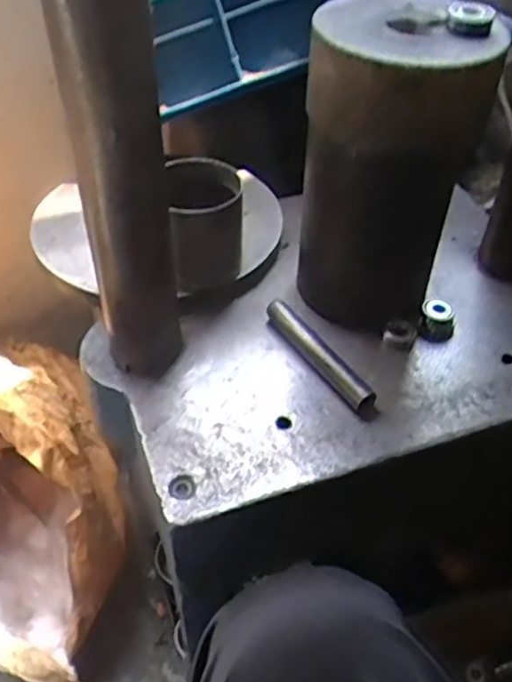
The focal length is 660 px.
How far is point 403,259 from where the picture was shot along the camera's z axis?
23.54 inches

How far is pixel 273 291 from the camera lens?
26.28 inches

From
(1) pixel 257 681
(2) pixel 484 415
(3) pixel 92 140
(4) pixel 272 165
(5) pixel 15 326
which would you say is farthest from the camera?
(5) pixel 15 326

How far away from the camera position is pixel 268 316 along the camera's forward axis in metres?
0.632

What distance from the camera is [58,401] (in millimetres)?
820

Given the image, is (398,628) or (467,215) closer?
(398,628)

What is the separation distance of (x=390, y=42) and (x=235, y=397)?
0.986ft

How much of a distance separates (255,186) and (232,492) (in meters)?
0.375

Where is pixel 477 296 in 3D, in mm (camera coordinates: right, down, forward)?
(223, -44, 663)

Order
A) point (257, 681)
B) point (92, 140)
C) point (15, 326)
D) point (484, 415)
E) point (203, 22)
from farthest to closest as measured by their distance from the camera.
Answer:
point (15, 326), point (203, 22), point (484, 415), point (92, 140), point (257, 681)

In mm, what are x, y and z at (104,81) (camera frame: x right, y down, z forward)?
(-93, -159, 413)

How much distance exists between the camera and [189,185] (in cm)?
66.4

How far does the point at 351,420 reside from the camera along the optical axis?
0.552 meters

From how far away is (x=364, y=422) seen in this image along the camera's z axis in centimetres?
55.0

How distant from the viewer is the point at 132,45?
40.7 centimetres

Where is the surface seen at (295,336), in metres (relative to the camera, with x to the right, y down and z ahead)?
(0.036, -0.004, 0.607)

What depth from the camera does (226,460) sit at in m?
0.525

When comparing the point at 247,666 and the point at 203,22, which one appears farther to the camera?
the point at 203,22

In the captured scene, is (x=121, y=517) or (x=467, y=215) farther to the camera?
(x=121, y=517)

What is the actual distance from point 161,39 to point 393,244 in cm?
38.8

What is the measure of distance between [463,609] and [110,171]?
0.665 meters

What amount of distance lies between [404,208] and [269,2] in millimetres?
328

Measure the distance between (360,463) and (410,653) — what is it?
0.545ft
